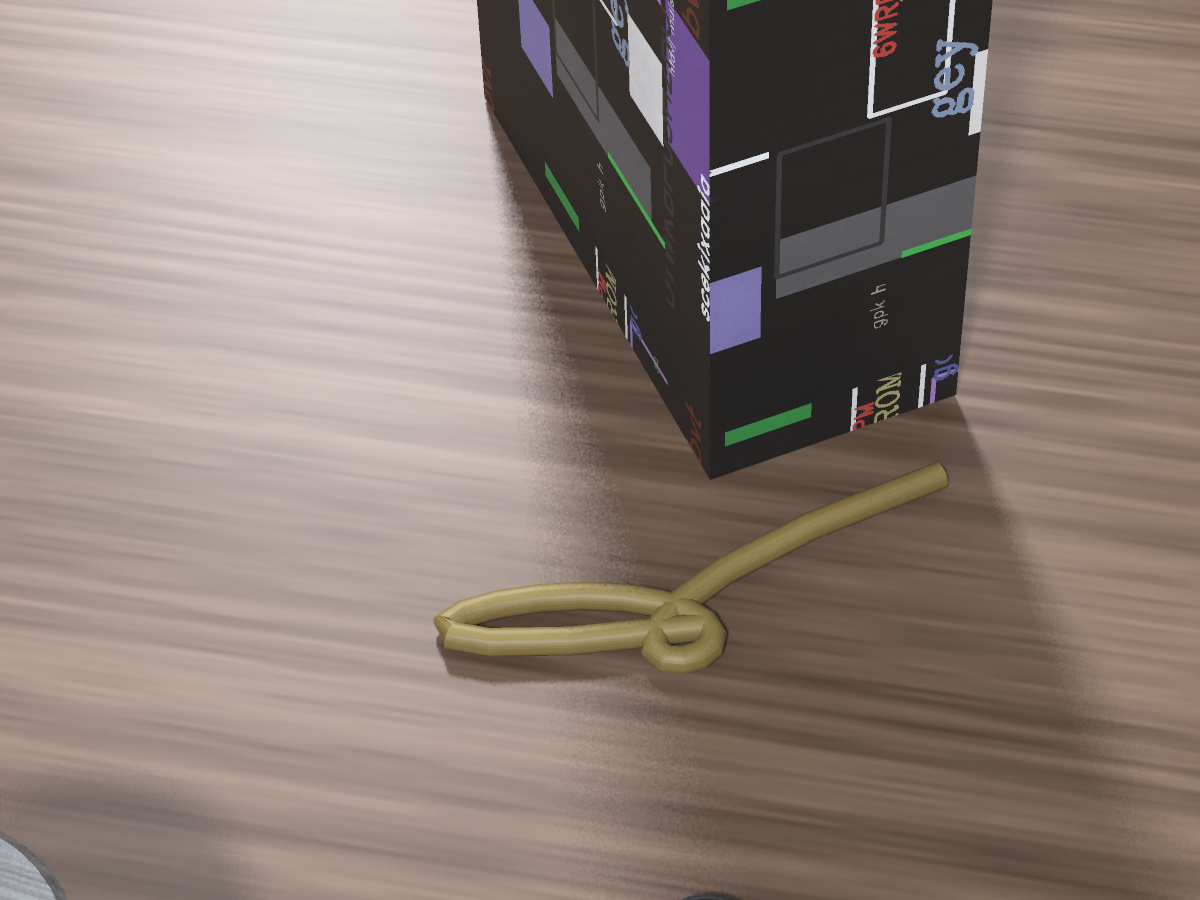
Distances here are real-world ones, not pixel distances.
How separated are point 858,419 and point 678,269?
65 mm

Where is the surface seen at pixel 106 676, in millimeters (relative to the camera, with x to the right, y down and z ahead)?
(-109, 50, 658)

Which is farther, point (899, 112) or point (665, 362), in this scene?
point (665, 362)

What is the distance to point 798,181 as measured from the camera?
62.7 cm

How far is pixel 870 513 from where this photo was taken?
678mm

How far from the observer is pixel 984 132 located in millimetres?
763

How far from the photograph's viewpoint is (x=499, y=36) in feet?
2.43

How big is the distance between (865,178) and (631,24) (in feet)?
0.20

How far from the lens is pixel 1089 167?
75.3 centimetres

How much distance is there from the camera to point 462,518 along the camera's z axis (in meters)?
0.69

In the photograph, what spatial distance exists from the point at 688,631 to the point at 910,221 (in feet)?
0.34

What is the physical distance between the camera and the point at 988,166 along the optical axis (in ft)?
2.48

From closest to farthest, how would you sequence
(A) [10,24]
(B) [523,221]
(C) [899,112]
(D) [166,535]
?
(C) [899,112]
(D) [166,535]
(B) [523,221]
(A) [10,24]

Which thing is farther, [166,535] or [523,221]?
[523,221]

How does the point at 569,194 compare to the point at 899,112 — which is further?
the point at 569,194

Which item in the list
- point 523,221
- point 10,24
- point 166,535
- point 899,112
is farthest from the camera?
point 10,24

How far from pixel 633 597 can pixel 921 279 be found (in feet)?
0.32

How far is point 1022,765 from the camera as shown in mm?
636

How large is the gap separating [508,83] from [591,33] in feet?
0.28

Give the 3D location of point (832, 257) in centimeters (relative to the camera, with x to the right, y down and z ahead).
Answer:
(5.1, -4.2, 65.0)

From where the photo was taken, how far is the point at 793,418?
0.69 m

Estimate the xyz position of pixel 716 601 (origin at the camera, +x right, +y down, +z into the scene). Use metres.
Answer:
(0.026, 0.034, 0.667)

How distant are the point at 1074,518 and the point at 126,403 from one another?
0.23 metres
